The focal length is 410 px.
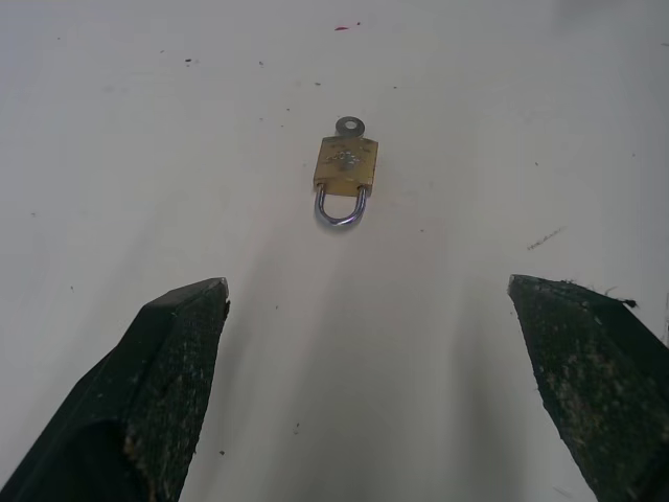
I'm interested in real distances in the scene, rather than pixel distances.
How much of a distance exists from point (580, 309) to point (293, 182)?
0.416 feet

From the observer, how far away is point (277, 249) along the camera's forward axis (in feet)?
0.534

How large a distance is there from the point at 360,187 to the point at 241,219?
50 millimetres

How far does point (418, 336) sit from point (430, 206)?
55 millimetres

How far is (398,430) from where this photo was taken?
0.128 meters

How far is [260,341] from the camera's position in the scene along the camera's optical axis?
0.145m

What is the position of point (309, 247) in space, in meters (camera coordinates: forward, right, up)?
(0.162, -0.010, 0.002)

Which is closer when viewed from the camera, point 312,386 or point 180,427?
point 180,427

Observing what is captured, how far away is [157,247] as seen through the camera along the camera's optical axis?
0.166 meters

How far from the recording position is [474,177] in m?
0.173

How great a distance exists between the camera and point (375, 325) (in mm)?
145

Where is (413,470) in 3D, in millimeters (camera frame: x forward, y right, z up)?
(122, 23, -65)

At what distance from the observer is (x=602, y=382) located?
7.0 cm

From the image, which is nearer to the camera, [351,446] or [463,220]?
[351,446]

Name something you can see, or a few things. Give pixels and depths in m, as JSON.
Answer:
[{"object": "very small silvery metal key", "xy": [351, 128], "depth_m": 0.186}]

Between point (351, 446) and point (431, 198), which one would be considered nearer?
point (351, 446)

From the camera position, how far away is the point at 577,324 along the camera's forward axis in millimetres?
76

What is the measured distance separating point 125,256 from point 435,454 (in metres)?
0.136
